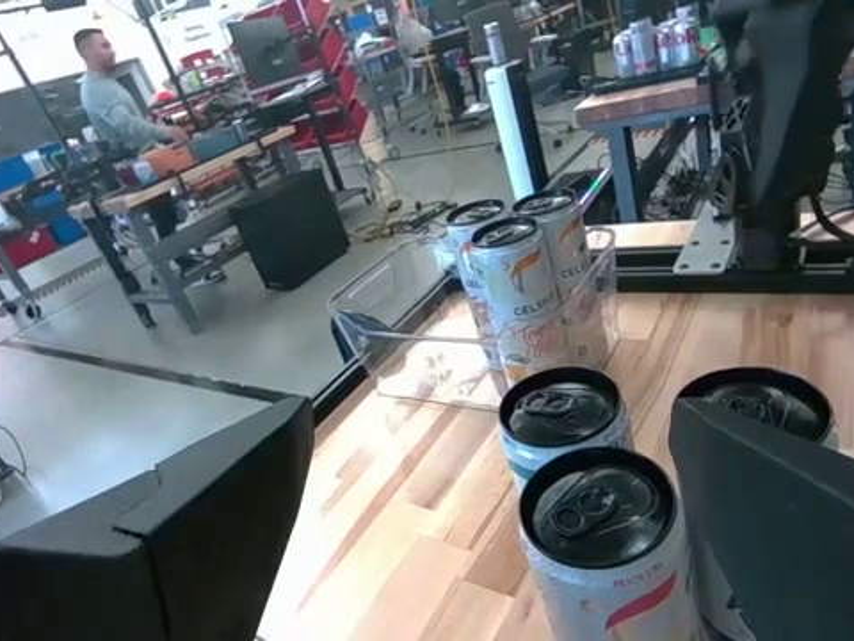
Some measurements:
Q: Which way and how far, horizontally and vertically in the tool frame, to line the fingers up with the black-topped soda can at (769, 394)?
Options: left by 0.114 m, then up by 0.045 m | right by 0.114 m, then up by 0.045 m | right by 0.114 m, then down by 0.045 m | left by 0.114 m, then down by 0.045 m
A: right by 0.114 m, then down by 0.045 m
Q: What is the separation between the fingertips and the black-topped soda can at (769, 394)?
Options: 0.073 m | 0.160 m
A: 0.160 m
